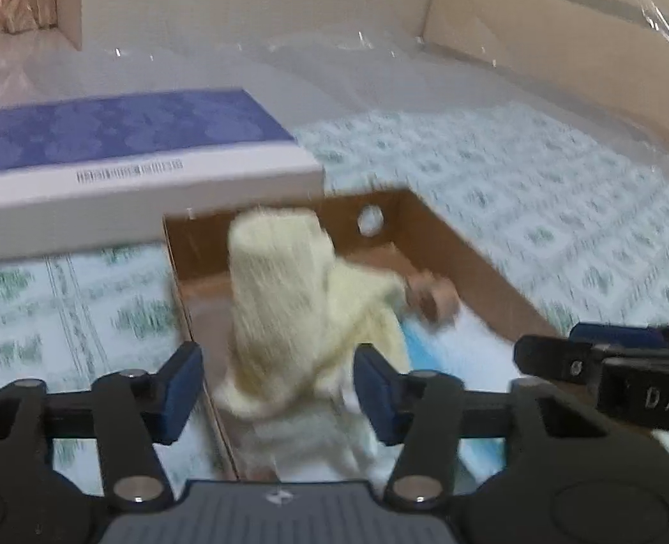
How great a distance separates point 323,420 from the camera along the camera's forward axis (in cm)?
23.1

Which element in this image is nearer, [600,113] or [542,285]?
[542,285]

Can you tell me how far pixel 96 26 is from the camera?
0.961 metres

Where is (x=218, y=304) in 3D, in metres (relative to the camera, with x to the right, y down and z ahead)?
(-0.086, 0.025, 0.350)

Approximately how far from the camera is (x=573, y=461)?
0.215 feet

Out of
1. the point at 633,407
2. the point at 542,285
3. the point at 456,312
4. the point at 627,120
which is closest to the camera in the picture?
the point at 633,407

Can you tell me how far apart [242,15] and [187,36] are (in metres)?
0.172

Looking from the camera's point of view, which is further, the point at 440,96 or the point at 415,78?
the point at 415,78

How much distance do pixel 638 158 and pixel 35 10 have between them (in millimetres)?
1946

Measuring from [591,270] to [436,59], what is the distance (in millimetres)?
1070

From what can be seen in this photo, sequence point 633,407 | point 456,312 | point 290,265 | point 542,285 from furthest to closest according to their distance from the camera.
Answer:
point 542,285 → point 456,312 → point 290,265 → point 633,407

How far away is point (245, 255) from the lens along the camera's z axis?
8.76 inches

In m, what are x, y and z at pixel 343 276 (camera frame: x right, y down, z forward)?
(0.006, 0.003, 0.301)

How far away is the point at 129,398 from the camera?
0.284 feet

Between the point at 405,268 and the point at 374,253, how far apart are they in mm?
33

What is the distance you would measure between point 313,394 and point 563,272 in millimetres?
335

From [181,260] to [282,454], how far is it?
0.180 metres

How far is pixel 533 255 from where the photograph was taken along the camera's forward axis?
0.467 m

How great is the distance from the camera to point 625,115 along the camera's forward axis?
1.132 metres

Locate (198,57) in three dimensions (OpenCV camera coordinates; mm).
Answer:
(-298, -482, 963)

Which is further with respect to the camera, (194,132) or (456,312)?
(194,132)

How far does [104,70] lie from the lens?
2.723 ft

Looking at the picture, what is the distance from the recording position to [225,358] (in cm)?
31.0
